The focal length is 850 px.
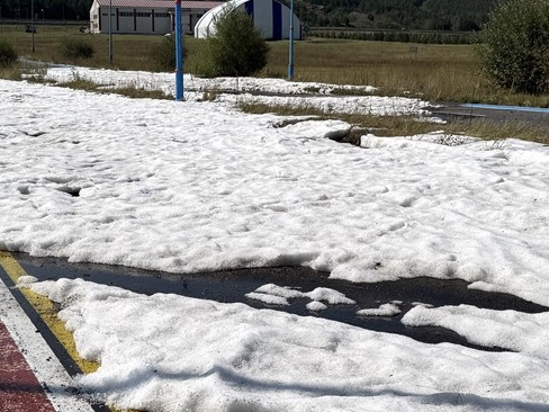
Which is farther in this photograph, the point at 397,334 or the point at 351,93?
the point at 351,93

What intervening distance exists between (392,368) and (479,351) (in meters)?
0.69

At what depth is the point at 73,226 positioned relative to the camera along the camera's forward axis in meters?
8.14

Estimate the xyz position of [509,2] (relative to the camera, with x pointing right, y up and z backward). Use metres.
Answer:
(7.76, 6.72, -27.90)

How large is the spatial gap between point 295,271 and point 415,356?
2255 mm

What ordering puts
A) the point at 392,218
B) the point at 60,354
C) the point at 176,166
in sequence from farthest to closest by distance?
the point at 176,166 > the point at 392,218 > the point at 60,354

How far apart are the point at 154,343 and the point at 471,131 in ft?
38.8

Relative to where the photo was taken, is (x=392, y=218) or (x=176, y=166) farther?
(x=176, y=166)

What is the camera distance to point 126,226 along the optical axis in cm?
825

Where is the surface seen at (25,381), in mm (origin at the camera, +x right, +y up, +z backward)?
(-1336, -938, -4574)

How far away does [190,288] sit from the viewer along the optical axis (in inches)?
254

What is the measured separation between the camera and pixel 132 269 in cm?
704

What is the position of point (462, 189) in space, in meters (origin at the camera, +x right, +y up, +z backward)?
(2.27, 0.20, -10.20)

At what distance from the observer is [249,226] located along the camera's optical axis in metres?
8.28

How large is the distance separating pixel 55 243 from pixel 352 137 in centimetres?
920

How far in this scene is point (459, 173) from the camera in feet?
36.9

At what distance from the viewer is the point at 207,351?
4836 mm

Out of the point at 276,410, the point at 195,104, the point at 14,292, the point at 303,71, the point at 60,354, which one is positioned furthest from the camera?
the point at 303,71

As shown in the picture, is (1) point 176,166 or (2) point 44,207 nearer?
(2) point 44,207

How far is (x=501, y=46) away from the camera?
27.6m

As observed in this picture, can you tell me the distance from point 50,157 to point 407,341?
9.02m

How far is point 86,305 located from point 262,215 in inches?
128

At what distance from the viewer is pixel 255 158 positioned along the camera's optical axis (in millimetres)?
12929
